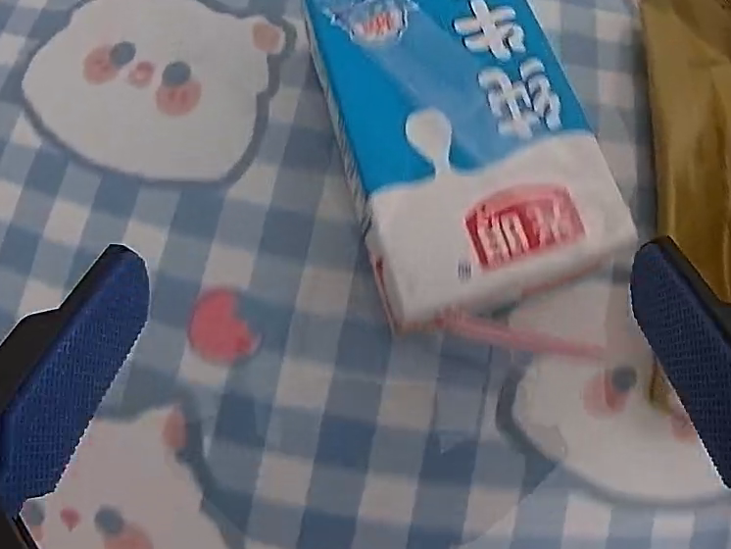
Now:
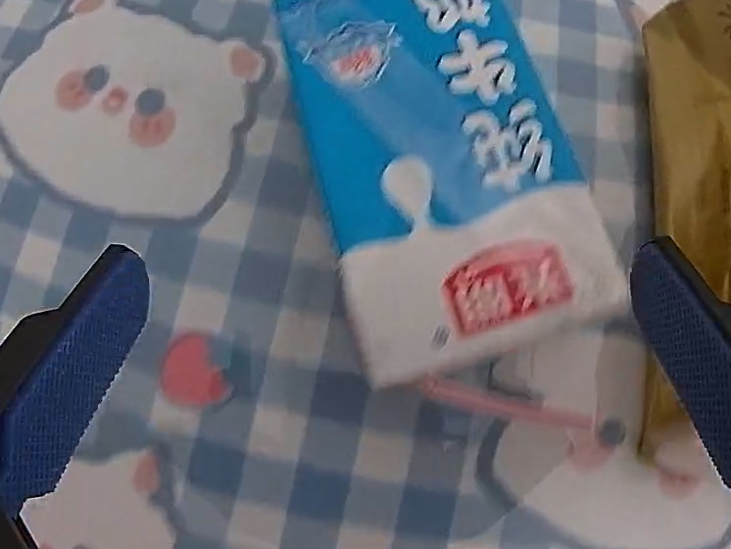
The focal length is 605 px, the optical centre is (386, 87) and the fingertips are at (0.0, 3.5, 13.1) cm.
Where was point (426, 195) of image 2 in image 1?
[446, 142]
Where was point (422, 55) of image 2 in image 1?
[439, 18]
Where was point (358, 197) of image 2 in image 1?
[382, 145]
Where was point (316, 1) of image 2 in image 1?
out of view
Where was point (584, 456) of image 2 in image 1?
[600, 401]
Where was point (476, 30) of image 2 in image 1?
out of view
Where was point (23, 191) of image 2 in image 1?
[51, 160]
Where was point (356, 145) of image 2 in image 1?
[380, 98]
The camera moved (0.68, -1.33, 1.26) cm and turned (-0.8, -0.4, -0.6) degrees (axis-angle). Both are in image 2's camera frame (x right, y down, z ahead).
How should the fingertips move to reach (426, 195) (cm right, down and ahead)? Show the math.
In image 1: (446, 142)
Lens distortion: small
Corrected for the turn = (446, 142) rotated by (0.8, 0.4, 0.6) degrees = (450, 134)
Disparity in y = 134 - 195 = -61 px
Pixels from centre = 134 - 87 = 47 px
Depth = (focal length · move down - pixels from centre · move ahead) / disparity = (605 · (-1.33) - 47 · 1.26) / (-61) = (-804.65 - 59.22) / (-61) = -863.87 / (-61) = 14.2 cm
Right of the camera = (x - centre x) · depth / focal length = (426 - 386) · 14.2 / 605 = 0.9 cm
Down from the camera = (y - centre y) · depth / focal length = (195 - 87) · 14.2 / 605 = 2.5 cm
Offset = (right, down, depth) - fingertips = (0.9, 2.5, 14.2) - (0.0, 3.5, 13.1) = (0.9, -1.0, 1.1) cm
Would the fingertips close on that exact spot? maybe
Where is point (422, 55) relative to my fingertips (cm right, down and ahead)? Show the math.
In image 1: (439, 18)
Lens distortion: small
Corrected for the turn = (439, 18) rotated by (0.8, 0.4, 0.6) degrees = (444, 10)
Disparity in y = 10 - 55 = -45 px
Pixels from centre = 10 - 87 = -77 px
Depth = (focal length · move down - pixels from centre · move ahead) / disparity = (605 · (-1.33) - (-77) · 1.26) / (-45) = (-804.65 - (-97.02)) / (-45) = -707.63 / (-45) = 15.7 cm
Right of the camera = (x - centre x) · depth / focal length = (422 - 386) · 15.7 / 605 = 0.9 cm
Down from the camera = (y - centre y) · depth / focal length = (55 - 87) · 15.7 / 605 = -0.8 cm
Offset = (right, down, depth) - fingertips = (0.9, -0.8, 15.7) - (0.0, 3.5, 13.1) = (0.9, -4.3, 2.6) cm
Would the fingertips close on that exact spot? no
